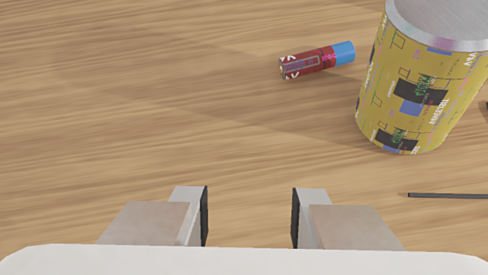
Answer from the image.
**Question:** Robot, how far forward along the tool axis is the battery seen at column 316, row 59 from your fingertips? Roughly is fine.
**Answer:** 18 cm

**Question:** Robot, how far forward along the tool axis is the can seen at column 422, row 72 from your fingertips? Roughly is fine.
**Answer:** 6 cm

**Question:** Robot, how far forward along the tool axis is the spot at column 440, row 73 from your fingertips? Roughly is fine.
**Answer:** 6 cm

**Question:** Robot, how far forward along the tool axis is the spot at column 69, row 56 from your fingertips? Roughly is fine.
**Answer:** 24 cm

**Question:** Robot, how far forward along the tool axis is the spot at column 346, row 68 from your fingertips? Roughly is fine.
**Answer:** 20 cm

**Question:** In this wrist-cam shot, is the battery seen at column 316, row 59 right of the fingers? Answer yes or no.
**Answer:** yes

